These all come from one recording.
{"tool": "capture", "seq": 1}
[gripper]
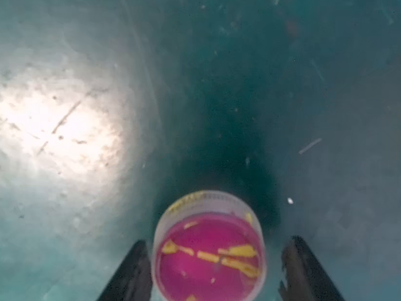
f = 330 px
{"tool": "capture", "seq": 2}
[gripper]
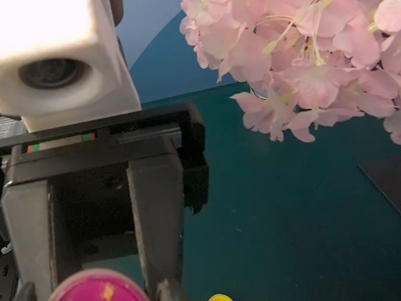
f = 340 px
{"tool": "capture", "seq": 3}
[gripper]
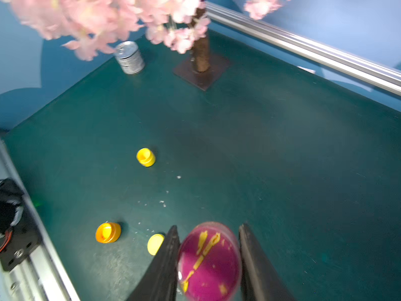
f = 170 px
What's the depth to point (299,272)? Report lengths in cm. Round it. 30cm
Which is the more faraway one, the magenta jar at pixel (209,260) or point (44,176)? point (44,176)
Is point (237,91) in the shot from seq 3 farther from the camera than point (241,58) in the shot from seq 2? yep
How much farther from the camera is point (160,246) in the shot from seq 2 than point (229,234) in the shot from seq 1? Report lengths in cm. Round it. 3cm
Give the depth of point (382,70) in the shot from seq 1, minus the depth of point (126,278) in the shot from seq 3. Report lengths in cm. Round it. -24cm
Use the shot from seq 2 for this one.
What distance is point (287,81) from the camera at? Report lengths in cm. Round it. 22cm
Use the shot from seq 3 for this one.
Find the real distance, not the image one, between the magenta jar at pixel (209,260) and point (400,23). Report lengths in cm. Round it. 54cm
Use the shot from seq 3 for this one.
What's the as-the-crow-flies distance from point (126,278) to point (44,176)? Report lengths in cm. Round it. 32cm
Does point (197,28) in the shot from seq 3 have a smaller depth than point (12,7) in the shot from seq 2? nope
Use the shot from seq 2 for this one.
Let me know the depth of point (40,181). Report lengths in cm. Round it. 13cm
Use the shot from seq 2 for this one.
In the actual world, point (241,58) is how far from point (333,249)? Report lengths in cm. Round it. 33cm
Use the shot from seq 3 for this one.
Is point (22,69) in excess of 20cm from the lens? yep
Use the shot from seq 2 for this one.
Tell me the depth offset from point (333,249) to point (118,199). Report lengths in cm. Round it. -33cm
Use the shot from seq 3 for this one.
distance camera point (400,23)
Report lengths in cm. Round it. 31cm
